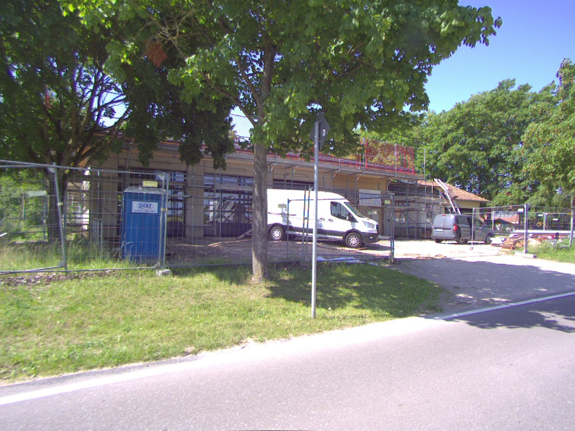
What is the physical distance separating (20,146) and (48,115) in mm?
1494

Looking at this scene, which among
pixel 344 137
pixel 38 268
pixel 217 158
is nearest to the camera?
pixel 38 268

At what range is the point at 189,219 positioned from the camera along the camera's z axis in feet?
63.9

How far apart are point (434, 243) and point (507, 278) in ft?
35.6

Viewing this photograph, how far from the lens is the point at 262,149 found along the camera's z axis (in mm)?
7159

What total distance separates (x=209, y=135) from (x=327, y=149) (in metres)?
3.16

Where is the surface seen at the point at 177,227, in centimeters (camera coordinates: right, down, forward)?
(-609, 67, 1936)

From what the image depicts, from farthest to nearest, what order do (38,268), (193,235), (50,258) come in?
1. (193,235)
2. (50,258)
3. (38,268)

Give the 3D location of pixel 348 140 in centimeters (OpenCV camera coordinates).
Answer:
(156, -184, 912)

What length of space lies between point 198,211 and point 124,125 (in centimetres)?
921

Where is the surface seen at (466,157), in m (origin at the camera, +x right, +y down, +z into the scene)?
(19.82, -6.15, 40.02)

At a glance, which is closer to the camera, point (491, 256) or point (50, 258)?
point (50, 258)

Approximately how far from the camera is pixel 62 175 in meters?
11.1

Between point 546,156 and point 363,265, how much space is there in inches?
449

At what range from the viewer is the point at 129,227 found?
993 cm

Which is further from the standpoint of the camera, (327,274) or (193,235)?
(193,235)

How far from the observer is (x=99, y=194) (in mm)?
17061

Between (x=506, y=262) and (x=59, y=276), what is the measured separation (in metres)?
12.3

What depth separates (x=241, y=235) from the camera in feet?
69.2

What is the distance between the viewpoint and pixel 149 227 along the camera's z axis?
10241mm

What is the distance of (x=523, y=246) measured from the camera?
1491cm

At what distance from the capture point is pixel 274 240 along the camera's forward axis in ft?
54.2
